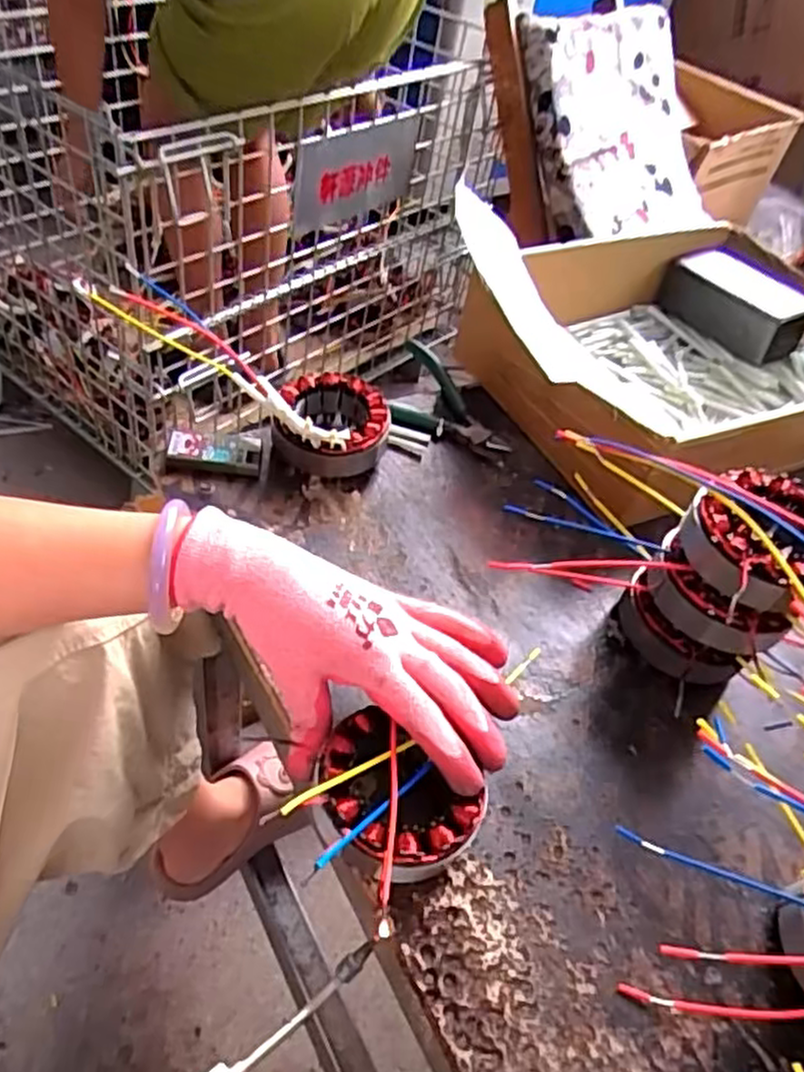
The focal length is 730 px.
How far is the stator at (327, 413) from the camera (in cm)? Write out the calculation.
Endpoints: (271, 427), (390, 427)
Physical size ≈ 9.0 cm
Size in the image = 390 − 271 = 119 px
Distance = focal length × physical size ÷ size in the image = 730 × 9.0 ÷ 119 = 55.2 cm
